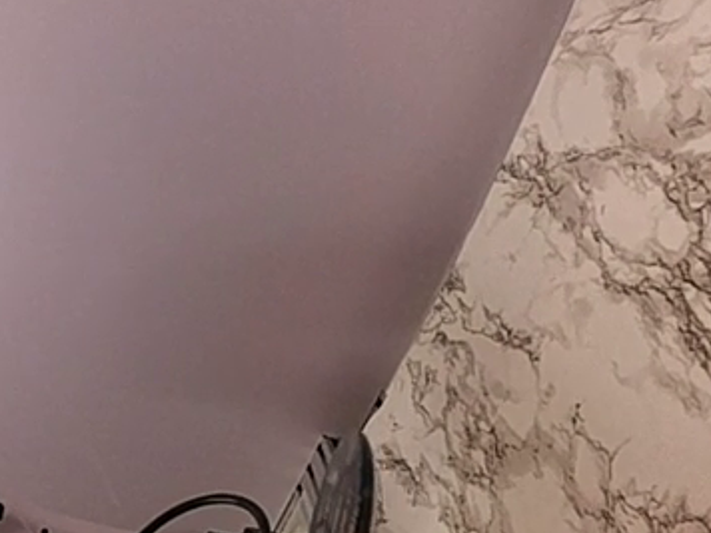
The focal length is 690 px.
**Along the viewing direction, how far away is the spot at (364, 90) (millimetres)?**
674

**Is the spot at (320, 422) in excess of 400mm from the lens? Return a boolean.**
true

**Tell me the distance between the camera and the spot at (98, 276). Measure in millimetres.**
661

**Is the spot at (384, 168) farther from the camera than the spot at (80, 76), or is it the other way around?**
spot at (384, 168)

